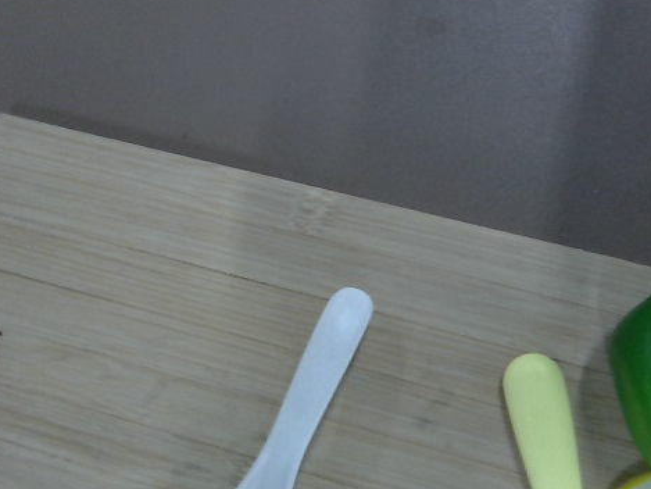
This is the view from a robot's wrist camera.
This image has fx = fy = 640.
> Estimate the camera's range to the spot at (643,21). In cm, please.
25
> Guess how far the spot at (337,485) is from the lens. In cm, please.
25
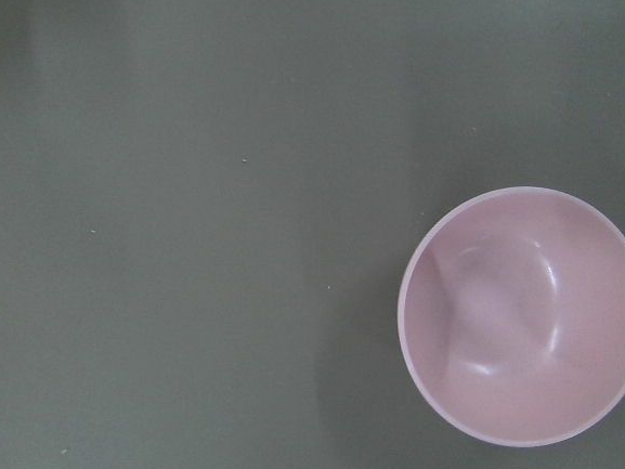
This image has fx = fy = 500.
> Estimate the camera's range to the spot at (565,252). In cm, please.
29
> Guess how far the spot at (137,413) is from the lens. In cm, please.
30
